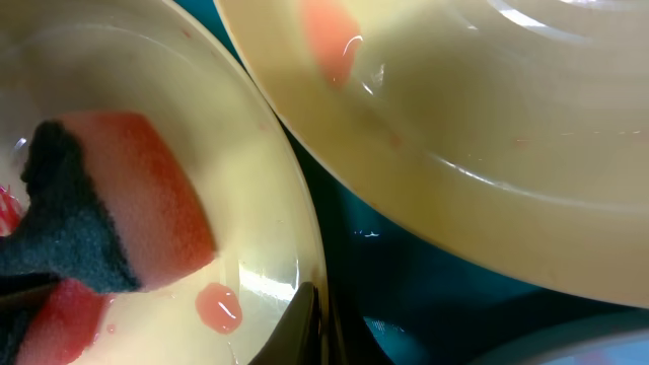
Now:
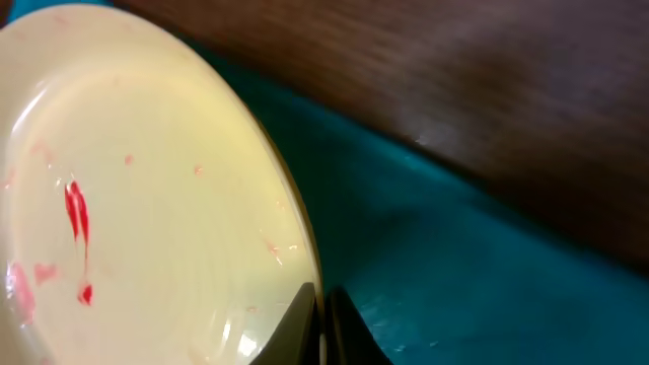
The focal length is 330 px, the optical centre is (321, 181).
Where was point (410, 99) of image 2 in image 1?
out of view
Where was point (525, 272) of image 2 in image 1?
out of view
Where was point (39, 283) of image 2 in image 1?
out of view
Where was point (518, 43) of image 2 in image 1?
out of view
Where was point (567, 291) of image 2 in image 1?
out of view
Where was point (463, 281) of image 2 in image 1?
out of view
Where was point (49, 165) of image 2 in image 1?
out of view
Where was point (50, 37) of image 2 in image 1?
out of view
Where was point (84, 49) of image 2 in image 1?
out of view
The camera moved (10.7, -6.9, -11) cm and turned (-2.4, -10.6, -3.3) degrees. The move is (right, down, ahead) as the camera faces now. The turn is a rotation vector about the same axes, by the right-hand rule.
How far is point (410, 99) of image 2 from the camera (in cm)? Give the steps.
Match in image 1: out of view, so can't triangulate
Estimated depth: about 12.9 cm
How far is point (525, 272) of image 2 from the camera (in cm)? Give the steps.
Match in image 1: out of view, so can't triangulate
Estimated depth: about 12.0 cm
